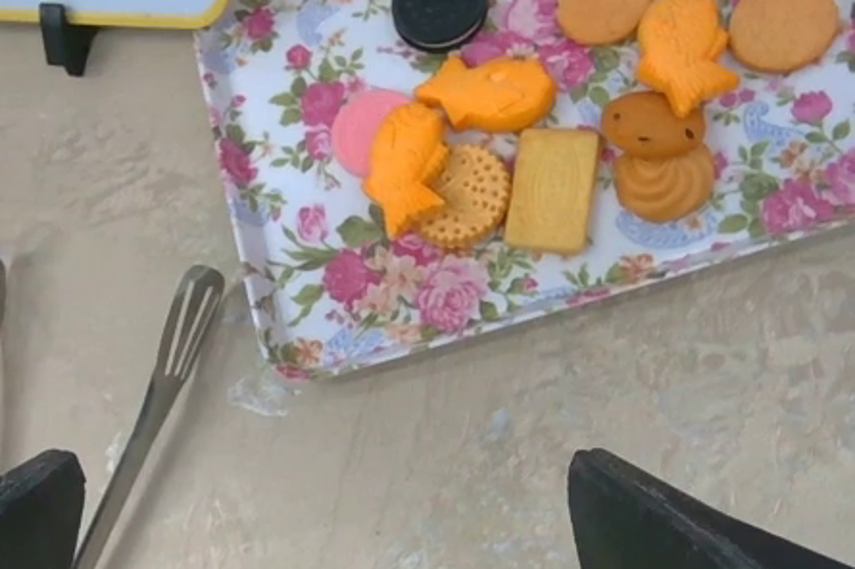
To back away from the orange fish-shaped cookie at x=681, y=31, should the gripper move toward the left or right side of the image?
Left
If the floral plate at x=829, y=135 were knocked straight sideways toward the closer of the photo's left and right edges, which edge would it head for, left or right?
Right
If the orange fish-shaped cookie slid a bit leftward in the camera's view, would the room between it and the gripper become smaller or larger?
Smaller
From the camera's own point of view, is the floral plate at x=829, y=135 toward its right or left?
Right
